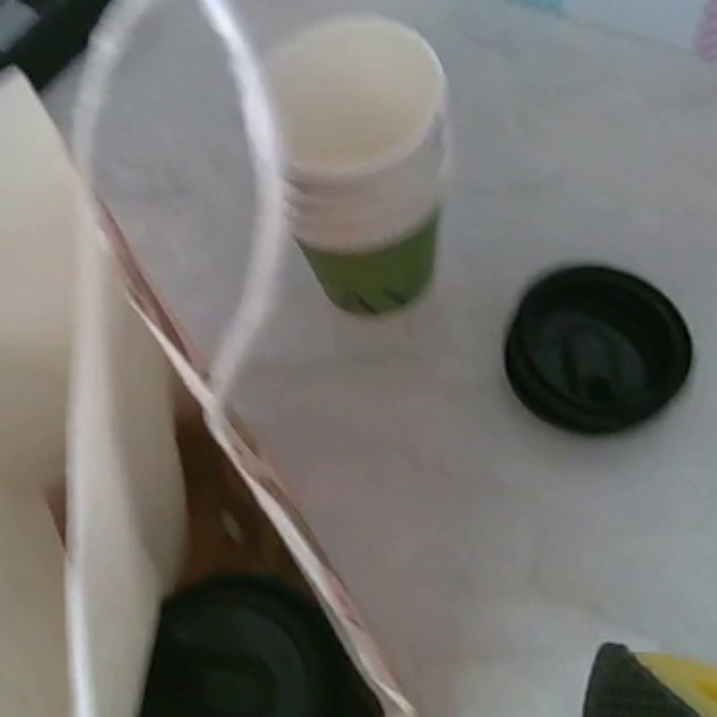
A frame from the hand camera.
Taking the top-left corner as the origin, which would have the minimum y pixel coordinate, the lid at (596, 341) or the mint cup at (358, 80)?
the mint cup

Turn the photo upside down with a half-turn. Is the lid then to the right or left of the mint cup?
left

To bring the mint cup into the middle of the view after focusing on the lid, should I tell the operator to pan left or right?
left

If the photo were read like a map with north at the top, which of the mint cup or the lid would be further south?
the lid

